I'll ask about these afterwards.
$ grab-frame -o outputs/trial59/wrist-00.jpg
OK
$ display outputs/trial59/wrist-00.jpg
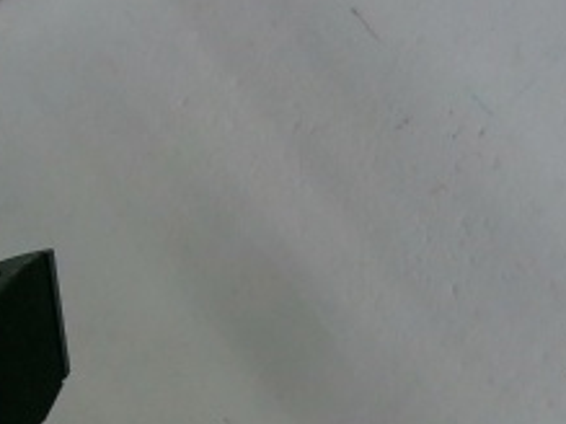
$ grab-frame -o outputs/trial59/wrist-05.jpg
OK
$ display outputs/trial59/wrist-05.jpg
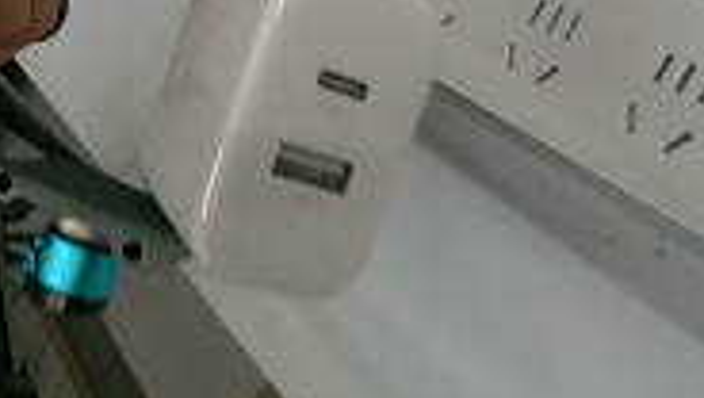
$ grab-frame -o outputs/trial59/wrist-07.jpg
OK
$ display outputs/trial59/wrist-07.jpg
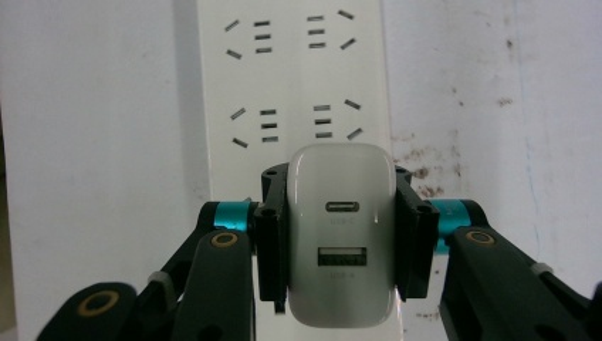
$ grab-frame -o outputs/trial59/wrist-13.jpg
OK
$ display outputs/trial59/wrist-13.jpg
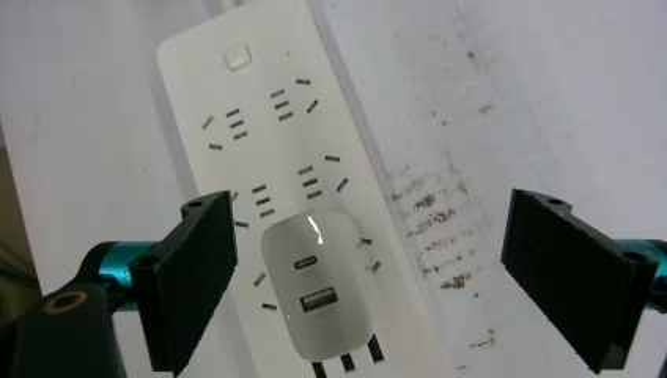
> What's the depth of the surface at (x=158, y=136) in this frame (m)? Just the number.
0.211
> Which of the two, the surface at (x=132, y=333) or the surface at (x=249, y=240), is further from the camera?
surface at (x=132, y=333)
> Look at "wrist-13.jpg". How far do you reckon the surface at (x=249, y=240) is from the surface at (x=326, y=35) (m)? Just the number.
0.127
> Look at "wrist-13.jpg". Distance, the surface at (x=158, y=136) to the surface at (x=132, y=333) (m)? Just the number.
0.119
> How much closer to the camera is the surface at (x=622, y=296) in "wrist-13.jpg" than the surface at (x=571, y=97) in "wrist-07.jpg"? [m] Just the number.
0.104
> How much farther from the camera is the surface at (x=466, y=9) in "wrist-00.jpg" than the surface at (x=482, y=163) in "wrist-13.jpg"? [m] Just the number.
0.030
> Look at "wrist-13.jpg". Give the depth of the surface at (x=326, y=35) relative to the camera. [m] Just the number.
0.203
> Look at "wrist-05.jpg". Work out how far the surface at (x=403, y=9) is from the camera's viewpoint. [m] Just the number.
0.117
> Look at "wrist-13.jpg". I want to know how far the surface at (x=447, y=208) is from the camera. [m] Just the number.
0.184
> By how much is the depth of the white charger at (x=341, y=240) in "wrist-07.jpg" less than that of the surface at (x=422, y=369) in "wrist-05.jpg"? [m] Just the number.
0.186
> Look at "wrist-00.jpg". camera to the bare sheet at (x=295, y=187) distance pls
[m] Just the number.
0.203
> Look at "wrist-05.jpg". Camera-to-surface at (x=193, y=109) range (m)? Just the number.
0.129
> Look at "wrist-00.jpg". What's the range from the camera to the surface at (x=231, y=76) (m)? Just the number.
0.203
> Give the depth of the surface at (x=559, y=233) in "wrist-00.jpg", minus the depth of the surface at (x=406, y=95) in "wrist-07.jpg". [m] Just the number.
0.042
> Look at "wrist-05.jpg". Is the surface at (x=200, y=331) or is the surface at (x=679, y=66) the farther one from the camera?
surface at (x=200, y=331)
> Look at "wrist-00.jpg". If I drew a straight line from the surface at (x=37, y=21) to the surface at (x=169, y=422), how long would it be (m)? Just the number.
0.148
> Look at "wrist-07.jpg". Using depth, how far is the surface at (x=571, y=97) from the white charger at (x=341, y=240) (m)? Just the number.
0.168
